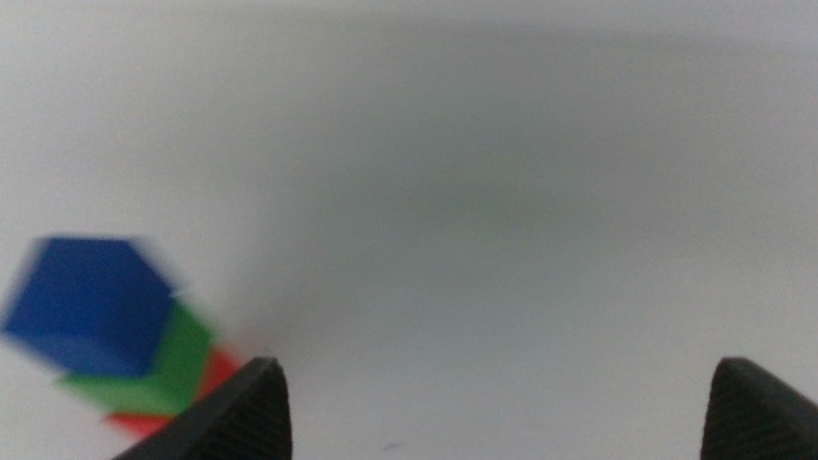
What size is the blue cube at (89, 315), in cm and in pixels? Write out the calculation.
Actual span: about 6.7 cm
Endpoints: (65, 367), (125, 239)
Span in the image = sqrt((125 - 65)^2 + (367 - 239)^2) = 141 px
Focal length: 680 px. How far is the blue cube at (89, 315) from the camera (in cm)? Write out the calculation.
Distance = focal length * actual span / span in the image = 680 * 6.7 / 141 = 32.3 cm
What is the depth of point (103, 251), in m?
0.321
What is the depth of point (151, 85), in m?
0.595
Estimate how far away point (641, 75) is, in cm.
56.1
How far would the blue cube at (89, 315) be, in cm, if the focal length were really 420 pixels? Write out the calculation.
Distance = focal length * actual span / span in the image = 420 * 6.7 / 141 = 20.0 cm
